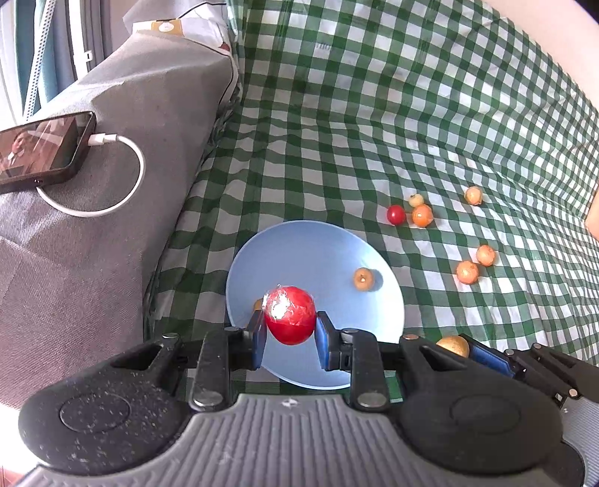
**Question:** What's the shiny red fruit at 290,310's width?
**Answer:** 0.025 m.

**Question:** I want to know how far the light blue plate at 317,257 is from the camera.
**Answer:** 0.321 m.

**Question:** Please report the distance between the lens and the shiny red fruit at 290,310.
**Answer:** 0.133 m.

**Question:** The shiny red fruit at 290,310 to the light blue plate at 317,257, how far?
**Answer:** 0.192 m.

